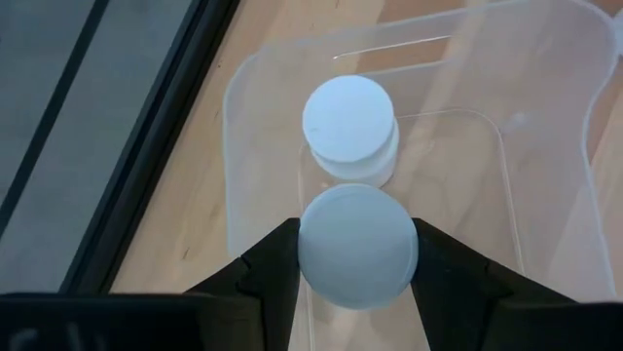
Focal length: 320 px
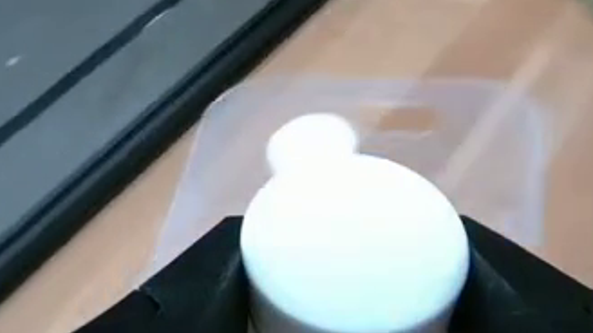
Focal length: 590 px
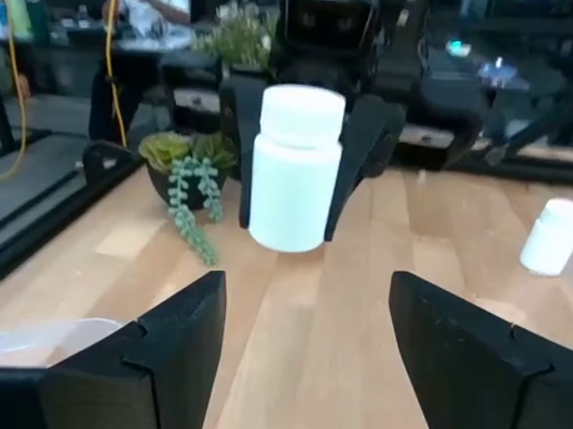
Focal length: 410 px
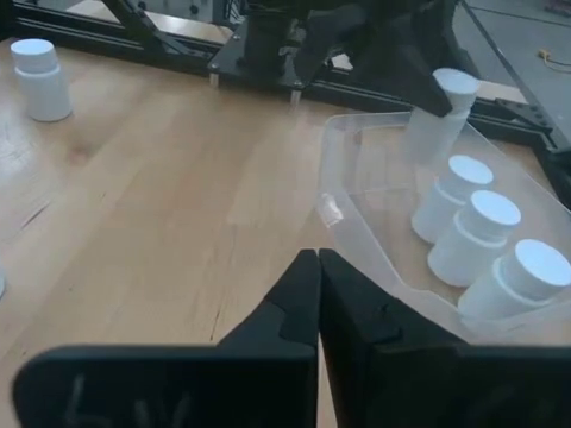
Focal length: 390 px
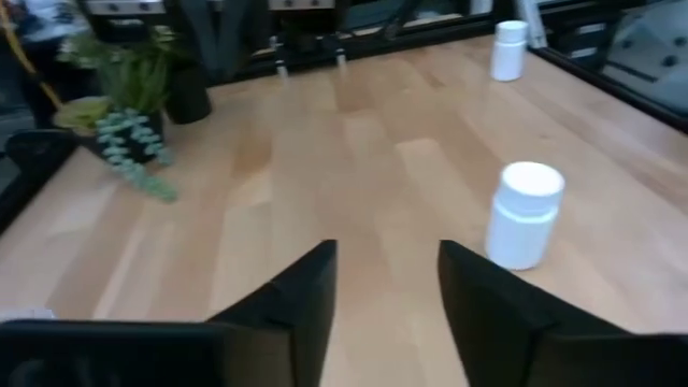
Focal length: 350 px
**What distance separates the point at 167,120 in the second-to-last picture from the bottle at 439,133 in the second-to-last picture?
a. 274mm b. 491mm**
a

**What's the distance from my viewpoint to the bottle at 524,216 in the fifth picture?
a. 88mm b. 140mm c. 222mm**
c

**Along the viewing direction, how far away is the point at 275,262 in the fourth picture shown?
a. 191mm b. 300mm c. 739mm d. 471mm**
b

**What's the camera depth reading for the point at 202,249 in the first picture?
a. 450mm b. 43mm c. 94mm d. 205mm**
d

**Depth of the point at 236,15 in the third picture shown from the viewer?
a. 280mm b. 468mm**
b

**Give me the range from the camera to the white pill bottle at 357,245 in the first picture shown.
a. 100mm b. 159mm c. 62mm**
a

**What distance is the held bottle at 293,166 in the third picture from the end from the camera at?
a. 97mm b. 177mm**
b

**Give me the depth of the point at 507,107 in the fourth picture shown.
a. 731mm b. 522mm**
b

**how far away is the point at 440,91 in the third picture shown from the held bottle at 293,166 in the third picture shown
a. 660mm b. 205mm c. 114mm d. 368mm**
c

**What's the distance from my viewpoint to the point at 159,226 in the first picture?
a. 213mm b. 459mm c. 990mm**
a

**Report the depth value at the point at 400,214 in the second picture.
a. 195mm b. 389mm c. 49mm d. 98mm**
d

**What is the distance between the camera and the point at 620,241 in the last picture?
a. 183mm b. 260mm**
b

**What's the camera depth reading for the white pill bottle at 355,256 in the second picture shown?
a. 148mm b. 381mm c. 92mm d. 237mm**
c

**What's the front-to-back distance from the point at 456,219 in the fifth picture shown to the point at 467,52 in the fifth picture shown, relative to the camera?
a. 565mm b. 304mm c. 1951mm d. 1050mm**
b

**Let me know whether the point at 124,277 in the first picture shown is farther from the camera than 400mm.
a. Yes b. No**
b

